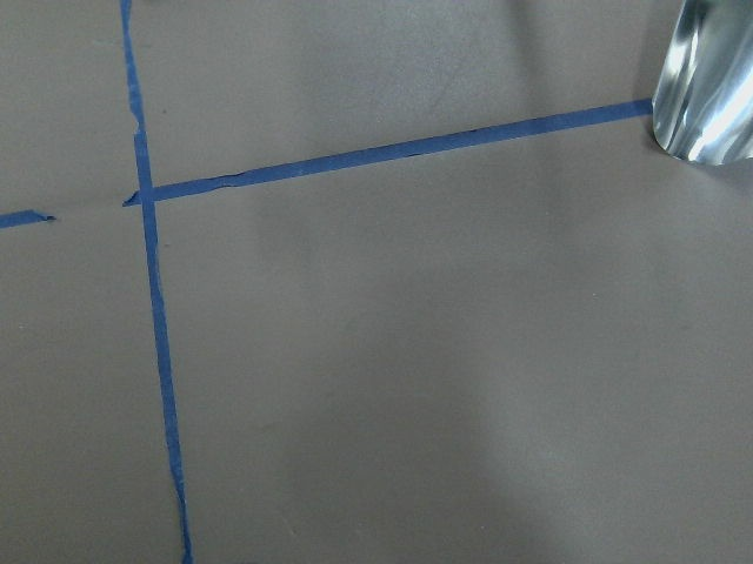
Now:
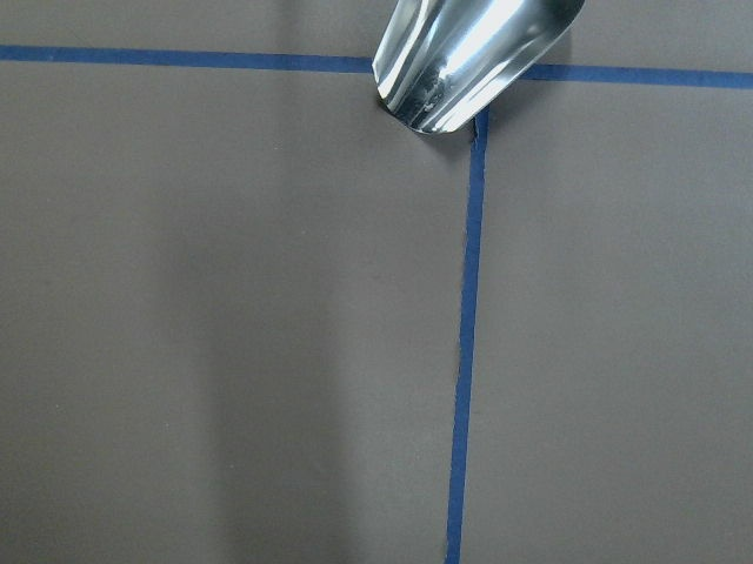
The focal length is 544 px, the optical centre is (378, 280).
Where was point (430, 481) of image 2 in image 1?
out of view
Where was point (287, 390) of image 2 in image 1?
[607, 469]
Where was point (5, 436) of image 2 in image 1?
out of view
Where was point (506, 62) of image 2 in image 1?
out of view
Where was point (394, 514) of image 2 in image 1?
out of view
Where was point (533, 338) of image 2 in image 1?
out of view
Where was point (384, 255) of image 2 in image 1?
[688, 303]
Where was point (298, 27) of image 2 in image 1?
[547, 89]
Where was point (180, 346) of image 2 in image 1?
[479, 438]
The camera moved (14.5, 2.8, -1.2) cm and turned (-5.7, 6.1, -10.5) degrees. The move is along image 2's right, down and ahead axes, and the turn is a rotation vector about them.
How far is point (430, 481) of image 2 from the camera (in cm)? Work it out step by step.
In image 1: out of view, so can't triangulate
Estimated depth ≈ 36.7 cm
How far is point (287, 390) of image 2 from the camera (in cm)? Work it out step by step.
In image 1: (607, 469)
Lens distortion: small
With the camera's turn undone = (607, 469) rotated by (5.7, -6.1, 10.5) degrees = (505, 436)
Parallax in x = 505 - 287 = 218 px
Pixels from centre = 505 - 378 = 127 px
Depth = (focal length · move right - pixels from centre · move ahead) / parallax = (544 · 14.5 - 127 · (-1.2)) / 218 = (7888 - (-152.4)) / 218 = 8040.4 / 218 = 36.9 cm
